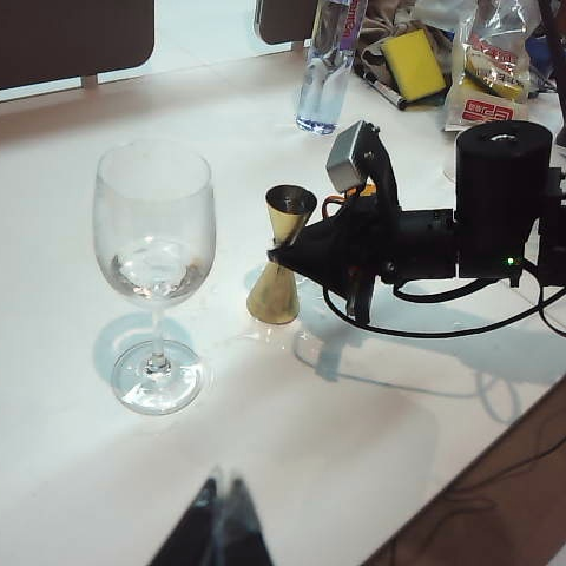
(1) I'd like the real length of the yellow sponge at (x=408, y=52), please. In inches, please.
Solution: 4.1 in
